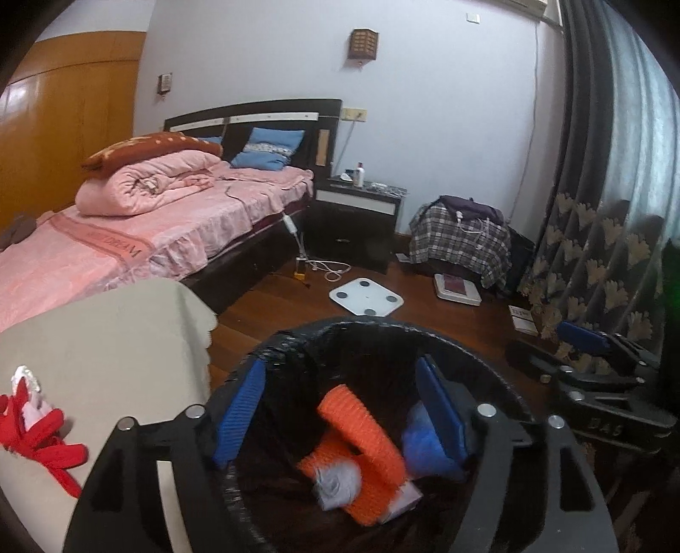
- distance between the point at (318, 209) and the point at (449, 98) (m): 1.12
- distance from the point at (526, 261) to the point at (457, 332) (m): 0.69
- the point at (449, 98) range from camera (m): 1.21
- farther one between the point at (318, 209) and the point at (457, 332): point at (318, 209)
- the point at (526, 261) depth (m): 1.27
- point-to-point distance the point at (253, 453)–the point at (474, 143) (m): 1.80
- closer to viewer the point at (474, 143) vs the point at (253, 453): point at (253, 453)
- depth of the point at (450, 321) (m): 1.20
